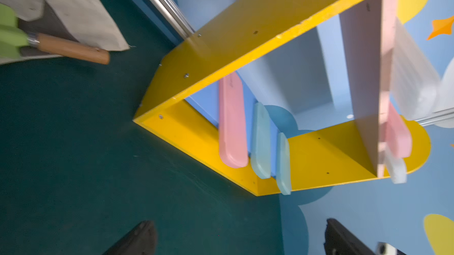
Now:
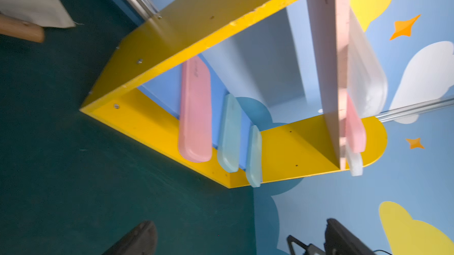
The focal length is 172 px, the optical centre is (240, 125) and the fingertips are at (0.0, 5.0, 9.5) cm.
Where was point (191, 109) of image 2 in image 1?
[229, 117]
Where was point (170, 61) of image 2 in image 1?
[218, 73]
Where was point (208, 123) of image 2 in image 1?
[244, 130]
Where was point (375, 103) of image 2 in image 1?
[428, 104]
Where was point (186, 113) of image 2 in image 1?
[225, 121]
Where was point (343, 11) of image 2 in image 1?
[390, 16]
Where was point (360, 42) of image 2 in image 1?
[407, 44]
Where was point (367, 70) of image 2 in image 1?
[417, 71]
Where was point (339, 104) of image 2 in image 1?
[380, 108]
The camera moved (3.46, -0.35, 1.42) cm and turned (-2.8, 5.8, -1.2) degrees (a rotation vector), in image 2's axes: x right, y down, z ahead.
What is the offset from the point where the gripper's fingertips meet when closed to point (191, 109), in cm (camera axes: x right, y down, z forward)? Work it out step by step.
Match in image 1: (229, 117)
Lens distortion: small
Without the rotation = (229, 117) rotated by (2.8, -5.8, 1.2) degrees = (212, 108)
Parallax in x = 212 - 191 = 21 px
Pixels from centre = 212 - 240 = -28 px
Depth = (focal length · move right - pixels from centre · move ahead) / parallax = (172 · 3.46 - (-28) · 1.42) / 21 = (595.12 - (-39.76)) / 21 = 634.88 / 21 = 30.2 cm
Right of the camera ≈ -8.6 cm
Down from the camera ≈ -2.6 cm
Offset = (right, down, depth) - fingertips = (-8.6, -2.6, 30.2) - (0.0, 5.0, 9.5) = (-8.6, -7.6, 20.7) cm
Between the fingers? no
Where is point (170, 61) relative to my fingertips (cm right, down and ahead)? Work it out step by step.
Match in image 1: (218, 73)
Lens distortion: small
Without the rotation = (218, 73) rotated by (2.8, -5.8, 1.2) degrees = (201, 62)
Parallax in x = 201 - 170 = 31 px
Pixels from centre = 201 - 240 = -39 px
Depth = (focal length · move right - pixels from centre · move ahead) / parallax = (172 · 3.46 - (-39) · 1.42) / 31 = (595.12 - (-55.38)) / 31 = 650.5 / 31 = 21.0 cm
Right of the camera ≈ -8.5 cm
Down from the camera ≈ -7.3 cm
Offset = (right, down, depth) - fingertips = (-8.5, -7.3, 21.0) - (0.0, 5.0, 9.5) = (-8.5, -12.3, 11.5) cm
Between the fingers? no
